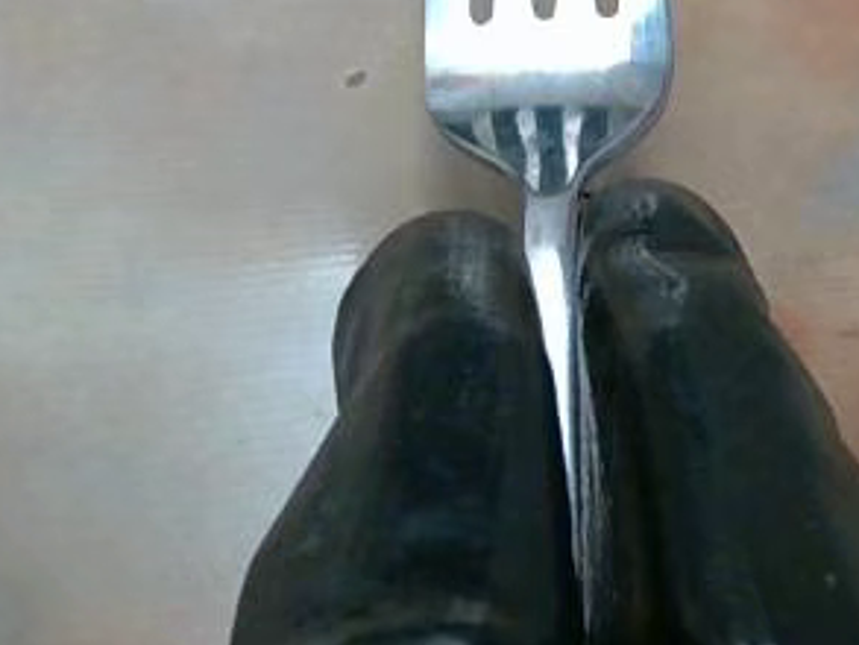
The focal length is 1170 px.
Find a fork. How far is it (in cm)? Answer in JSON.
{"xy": [540, 95], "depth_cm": 12.2}
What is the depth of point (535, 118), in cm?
12.1
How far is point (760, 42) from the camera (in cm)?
13.5
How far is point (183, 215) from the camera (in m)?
0.12
